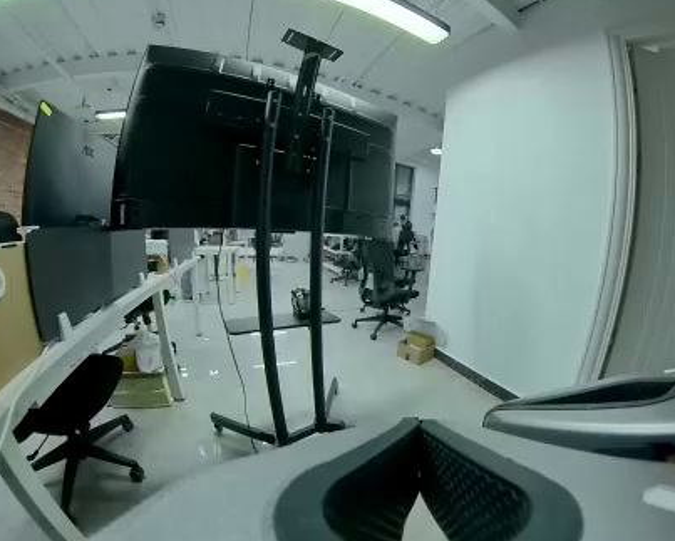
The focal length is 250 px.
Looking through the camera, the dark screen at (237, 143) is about 0.905 m away.
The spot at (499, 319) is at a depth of 1.341 m.
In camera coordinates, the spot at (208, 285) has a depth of 3.890 m.
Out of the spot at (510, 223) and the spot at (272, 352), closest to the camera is the spot at (272, 352).
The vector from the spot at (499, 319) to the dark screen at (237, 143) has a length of 1.634 m.
